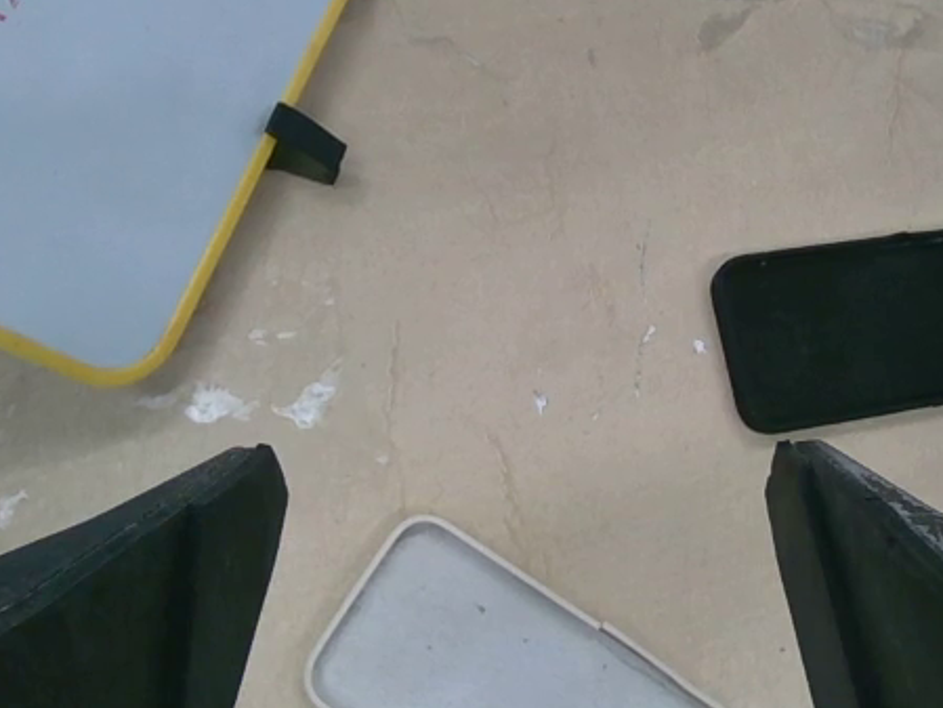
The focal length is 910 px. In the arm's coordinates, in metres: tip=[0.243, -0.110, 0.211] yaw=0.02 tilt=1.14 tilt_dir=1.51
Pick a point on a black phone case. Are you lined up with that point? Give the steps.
Black phone case: pixel (849, 320)
Spot straight below the gripper: (454, 532)
Error right in the picture ≈ 0.165 m
Error up in the picture ≈ 0.092 m
Picture right, in the arm's axes = (cos(yaw), sin(yaw)) = (cos(0.02), sin(0.02)) = (1.000, 0.020)
Picture up, in the arm's axes = (-sin(yaw), cos(yaw)) = (-0.020, 1.000)
Move = error right · picture right + error up · picture up = 0.165 · (1.000, 0.020) + 0.092 · (-0.020, 1.000) = (0.163, 0.095) m
Goal = tip + move = (0.243, -0.110) + (0.163, 0.095) = (0.406, -0.015) m
Length of the move = √(0.163² + 0.095²) = 0.189 m
Lined up (within 0.02 m)? 0.189 ≥ 0.02, so no
